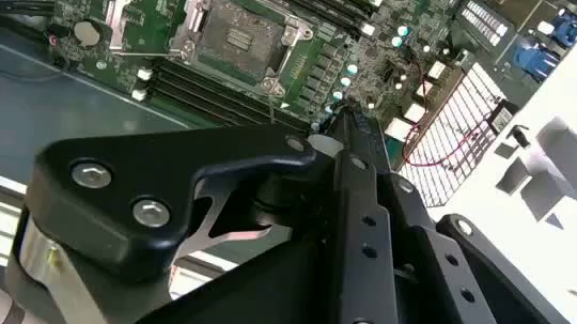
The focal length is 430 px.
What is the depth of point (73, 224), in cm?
7.1
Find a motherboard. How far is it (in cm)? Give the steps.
Location: (225, 16)
Endpoints: (53, 18), (452, 18)
Span in pixels = 452 - 53 = 399 px
Physical span ≈ 31.9 cm
Depth = focal length * physical span / span in pixels = 430 * 31.9 / 399 = 34.4 cm
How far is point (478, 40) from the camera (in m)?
0.269
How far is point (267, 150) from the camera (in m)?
0.108
